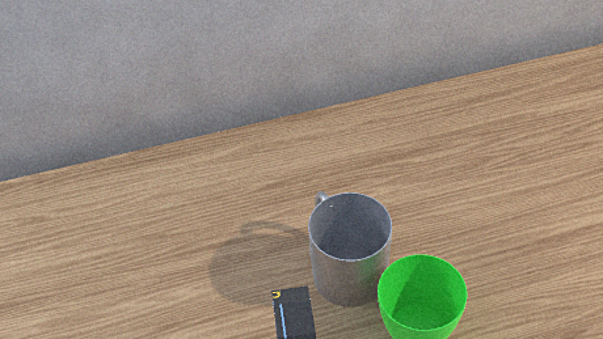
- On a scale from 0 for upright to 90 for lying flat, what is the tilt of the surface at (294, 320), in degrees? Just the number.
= 90
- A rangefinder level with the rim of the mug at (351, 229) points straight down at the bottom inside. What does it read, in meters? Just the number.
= 0.099
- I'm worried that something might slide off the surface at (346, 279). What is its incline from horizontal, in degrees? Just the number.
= 89
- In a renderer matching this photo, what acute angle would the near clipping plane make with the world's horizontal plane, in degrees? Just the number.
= 39
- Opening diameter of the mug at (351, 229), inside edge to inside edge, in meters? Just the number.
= 0.089
